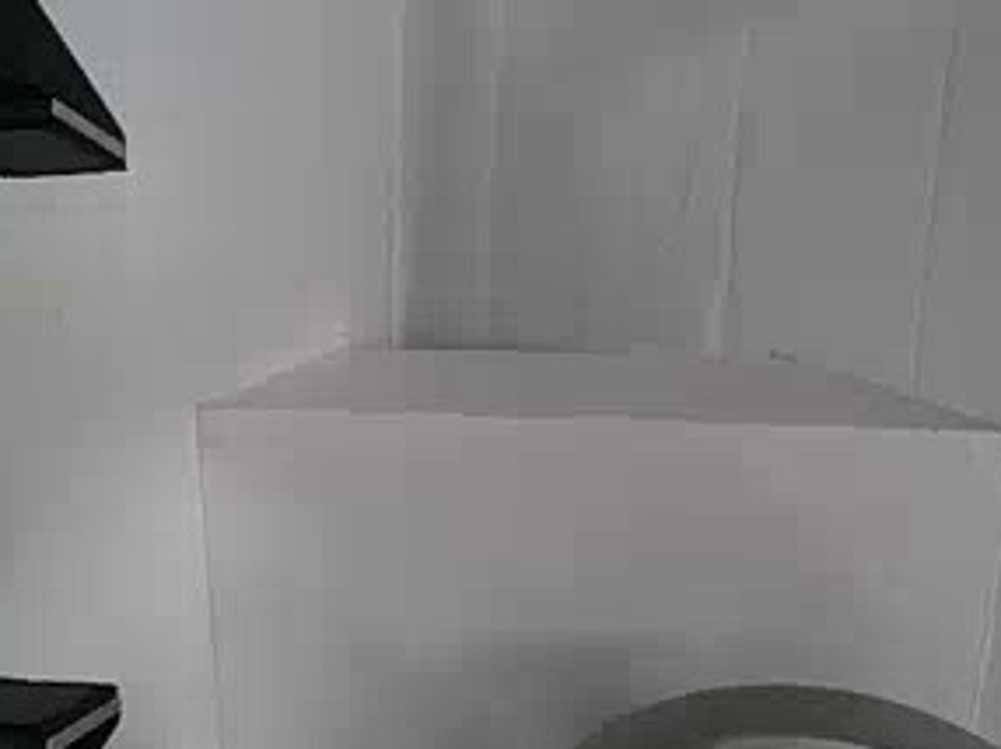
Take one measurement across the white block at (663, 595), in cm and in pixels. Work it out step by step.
Actual span: about 39.7 cm
Edge pixels: (215, 595), (992, 595)
Apparent span = 992 - 215 = 777 px
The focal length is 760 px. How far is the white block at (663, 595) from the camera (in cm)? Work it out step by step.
Distance = focal length * actual span / apparent span = 760 * 39.7 / 777 = 38.8 cm
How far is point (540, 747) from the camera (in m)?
0.408
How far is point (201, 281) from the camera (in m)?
0.386
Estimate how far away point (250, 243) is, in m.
0.455
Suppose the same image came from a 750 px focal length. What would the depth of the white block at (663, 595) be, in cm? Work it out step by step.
Distance = focal length * actual span / apparent span = 750 * 39.7 / 777 = 38.3 cm
